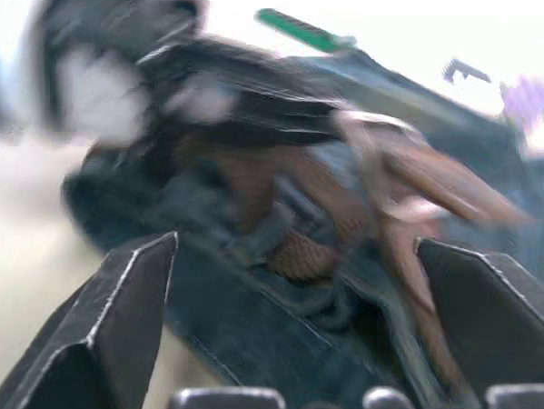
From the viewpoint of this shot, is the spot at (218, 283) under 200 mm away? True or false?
True.
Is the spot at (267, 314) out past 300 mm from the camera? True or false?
False.
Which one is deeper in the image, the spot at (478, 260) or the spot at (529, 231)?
The spot at (529, 231).
